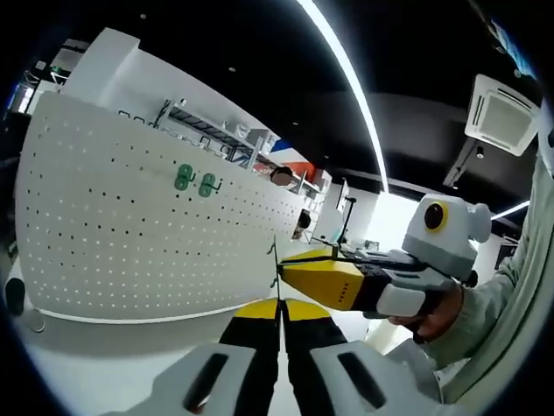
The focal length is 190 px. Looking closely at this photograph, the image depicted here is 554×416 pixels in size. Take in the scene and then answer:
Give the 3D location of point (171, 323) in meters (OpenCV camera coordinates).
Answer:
(-0.237, 0.254, 0.302)

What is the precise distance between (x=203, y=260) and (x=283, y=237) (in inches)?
10.48

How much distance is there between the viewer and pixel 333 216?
210.43 inches

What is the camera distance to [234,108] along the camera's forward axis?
9.562ft

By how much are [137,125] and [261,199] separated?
313 mm

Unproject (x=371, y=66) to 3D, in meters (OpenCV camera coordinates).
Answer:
(1.043, -1.582, 1.412)

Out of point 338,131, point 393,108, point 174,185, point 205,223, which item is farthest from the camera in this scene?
point 338,131

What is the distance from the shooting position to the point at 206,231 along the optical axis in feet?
1.137

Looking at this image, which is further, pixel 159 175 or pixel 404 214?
pixel 404 214

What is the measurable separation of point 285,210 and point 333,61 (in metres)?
2.088

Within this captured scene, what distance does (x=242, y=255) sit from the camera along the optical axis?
442mm

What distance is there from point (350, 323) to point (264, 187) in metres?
0.571

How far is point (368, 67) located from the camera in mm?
1444

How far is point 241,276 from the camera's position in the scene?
461mm

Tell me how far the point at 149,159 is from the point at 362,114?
2495 mm

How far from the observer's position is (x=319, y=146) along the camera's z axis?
4.104m

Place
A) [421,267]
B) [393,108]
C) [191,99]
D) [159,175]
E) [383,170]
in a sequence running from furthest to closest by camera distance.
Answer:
[383,170]
[191,99]
[393,108]
[159,175]
[421,267]

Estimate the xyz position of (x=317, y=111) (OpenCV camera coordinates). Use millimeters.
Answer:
(665, -1610, 2748)

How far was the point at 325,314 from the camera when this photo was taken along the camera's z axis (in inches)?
3.14

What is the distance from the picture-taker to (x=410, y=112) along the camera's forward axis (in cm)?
182.2

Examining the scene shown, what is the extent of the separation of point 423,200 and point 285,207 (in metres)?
0.404

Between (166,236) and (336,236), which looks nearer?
(166,236)
